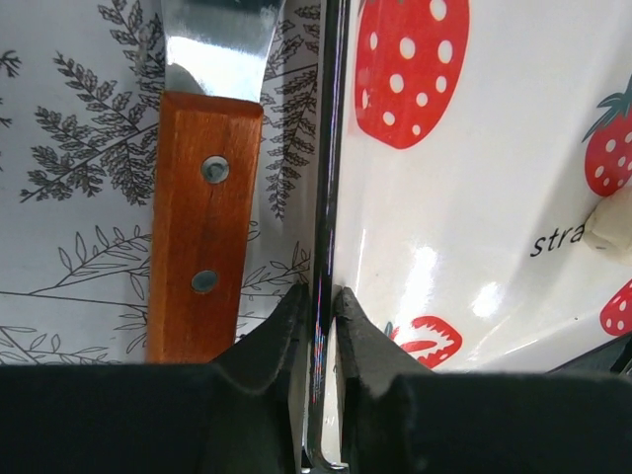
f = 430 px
Depth estimate for point x=302, y=232, please. In cm, please.
Point x=302, y=232 lies at roughly 13.8 cm from the camera.
Depth estimate for point x=55, y=157, please. In cm, please.
Point x=55, y=157 lies at roughly 9.6 cm from the camera.
Depth estimate for point x=568, y=310, please. In cm, please.
Point x=568, y=310 lies at roughly 25.7 cm from the camera.
Depth estimate for point x=576, y=28, please. In cm, please.
Point x=576, y=28 lies at roughly 13.9 cm from the camera.
Depth estimate for point x=267, y=37, please. In cm, please.
Point x=267, y=37 lies at roughly 9.9 cm from the camera.
Depth estimate for point x=425, y=92, please. In cm, please.
Point x=425, y=92 lies at roughly 12.8 cm from the camera.
Can you tell how far point x=481, y=191 is from the camera (cm)?
Point x=481, y=191 is at a depth of 16.2 cm.
